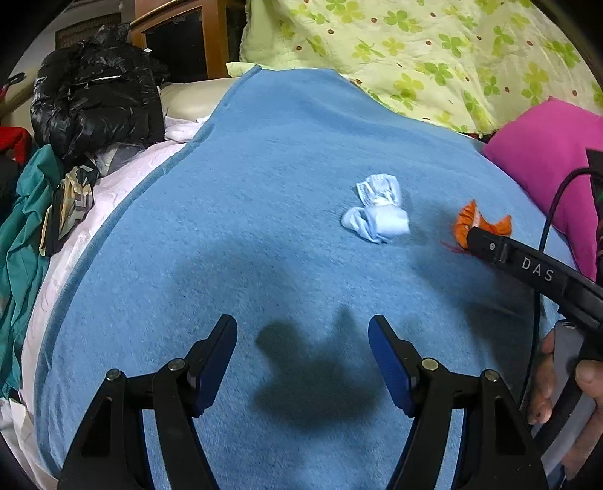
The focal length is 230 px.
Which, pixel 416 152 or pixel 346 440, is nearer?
pixel 346 440

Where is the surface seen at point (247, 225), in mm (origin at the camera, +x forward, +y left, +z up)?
(195, 46, 28)

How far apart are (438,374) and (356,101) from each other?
48.0 cm

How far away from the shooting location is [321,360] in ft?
0.42

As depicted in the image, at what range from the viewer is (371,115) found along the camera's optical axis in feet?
1.22

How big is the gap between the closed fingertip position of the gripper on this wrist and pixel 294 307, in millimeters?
18

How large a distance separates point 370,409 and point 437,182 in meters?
0.27

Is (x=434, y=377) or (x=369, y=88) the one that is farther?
(x=369, y=88)

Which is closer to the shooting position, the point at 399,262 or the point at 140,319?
the point at 140,319

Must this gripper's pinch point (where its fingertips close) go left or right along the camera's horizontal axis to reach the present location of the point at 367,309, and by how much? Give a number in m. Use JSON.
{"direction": "right", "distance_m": 0.045}

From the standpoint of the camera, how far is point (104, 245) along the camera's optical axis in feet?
0.61

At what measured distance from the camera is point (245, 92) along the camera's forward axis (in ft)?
1.21

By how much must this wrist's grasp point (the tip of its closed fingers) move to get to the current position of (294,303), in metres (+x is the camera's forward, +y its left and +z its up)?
(0.020, 0.004, 0.005)

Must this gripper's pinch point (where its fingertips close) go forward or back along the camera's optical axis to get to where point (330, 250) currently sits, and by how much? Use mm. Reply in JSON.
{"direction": "forward", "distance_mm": 49}

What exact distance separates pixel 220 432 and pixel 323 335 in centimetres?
8.7

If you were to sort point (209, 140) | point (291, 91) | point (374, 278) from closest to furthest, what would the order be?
point (374, 278) < point (209, 140) < point (291, 91)

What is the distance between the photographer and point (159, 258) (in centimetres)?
17.3

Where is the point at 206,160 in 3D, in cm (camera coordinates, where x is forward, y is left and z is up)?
(28.2, 13.1, 13.7)

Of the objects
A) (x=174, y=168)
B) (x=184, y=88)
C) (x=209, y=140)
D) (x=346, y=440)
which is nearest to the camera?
(x=346, y=440)

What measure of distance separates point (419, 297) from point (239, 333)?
0.13m

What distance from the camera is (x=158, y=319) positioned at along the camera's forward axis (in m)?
0.14

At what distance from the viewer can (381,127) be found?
0.34m

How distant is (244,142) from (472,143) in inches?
20.50

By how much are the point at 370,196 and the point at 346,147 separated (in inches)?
5.08

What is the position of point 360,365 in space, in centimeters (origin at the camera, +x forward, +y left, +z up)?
(12.4, -3.5, -6.3)

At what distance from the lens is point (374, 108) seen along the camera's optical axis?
1.284ft

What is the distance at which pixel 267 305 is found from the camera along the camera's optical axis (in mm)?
149
